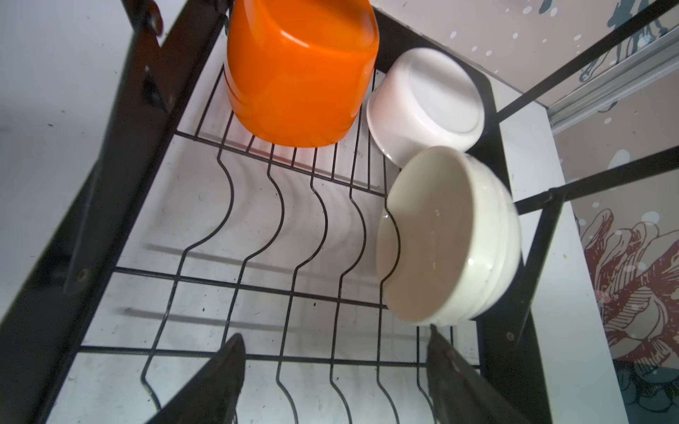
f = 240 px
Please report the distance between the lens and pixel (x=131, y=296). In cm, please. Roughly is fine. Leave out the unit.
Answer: 15
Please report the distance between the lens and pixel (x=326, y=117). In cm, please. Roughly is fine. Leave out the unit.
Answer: 18
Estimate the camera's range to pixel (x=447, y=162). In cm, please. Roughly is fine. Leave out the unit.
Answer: 15
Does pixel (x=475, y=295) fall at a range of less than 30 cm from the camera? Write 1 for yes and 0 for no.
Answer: 1
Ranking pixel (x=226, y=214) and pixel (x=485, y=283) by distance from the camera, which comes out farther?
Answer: pixel (x=226, y=214)
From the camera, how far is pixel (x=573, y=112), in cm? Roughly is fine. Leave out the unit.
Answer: 47
